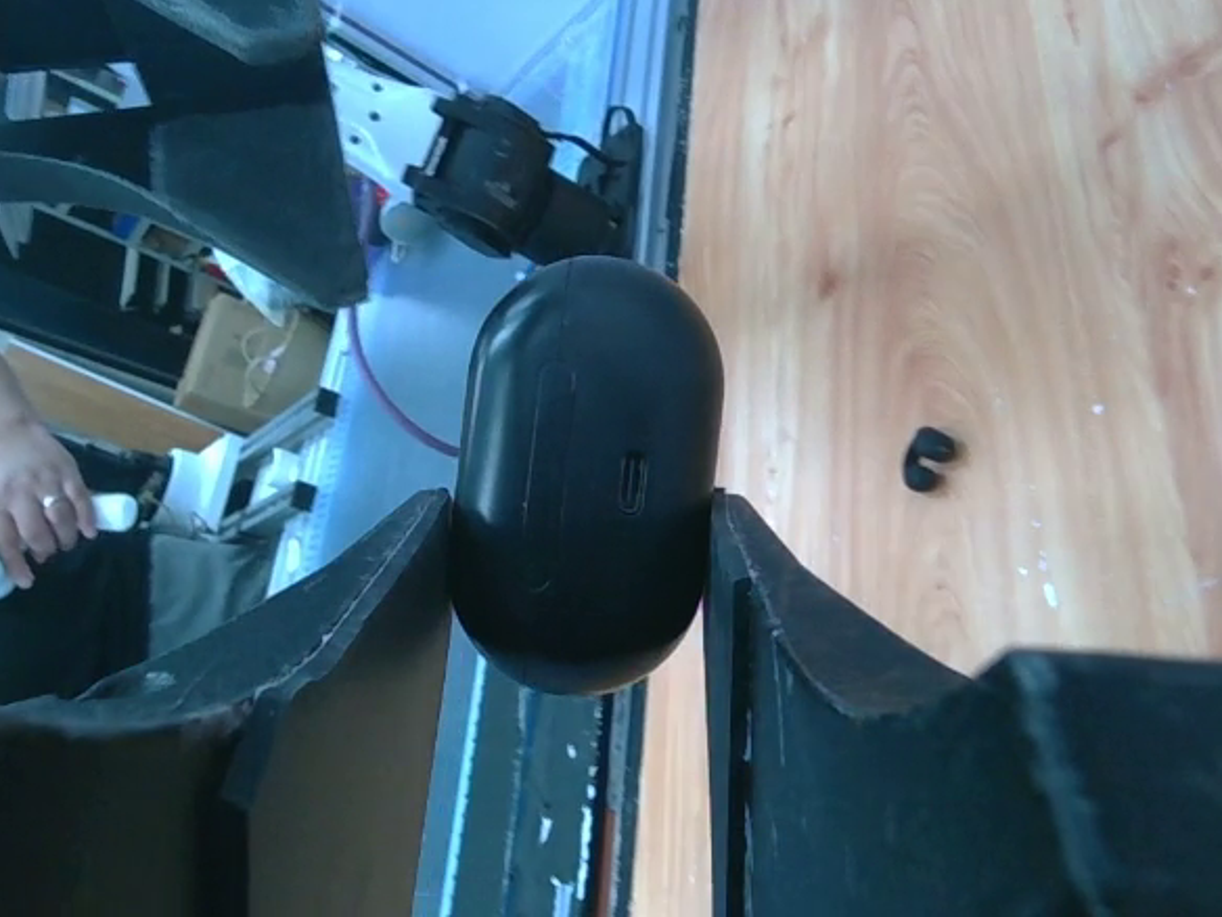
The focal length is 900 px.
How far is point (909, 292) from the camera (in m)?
0.42
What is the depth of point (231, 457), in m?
1.18
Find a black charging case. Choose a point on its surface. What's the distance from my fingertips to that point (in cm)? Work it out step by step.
Where the fingertips would meet: at (566, 518), depth ≈ 14.9 cm
Black charging case: at (582, 436), depth ≈ 12.9 cm
Forward = object depth - fingertip depth = 12.9 - 14.9 = -2.0 cm
Right of the fingertips ≈ 0.3 cm
Down from the fingertips ≈ -1.4 cm
Distance = √(forward² + right² + down²) = √((-2.0)² + 0.3² + (-1.4)²) = 2.5 cm
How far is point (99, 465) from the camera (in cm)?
114.1
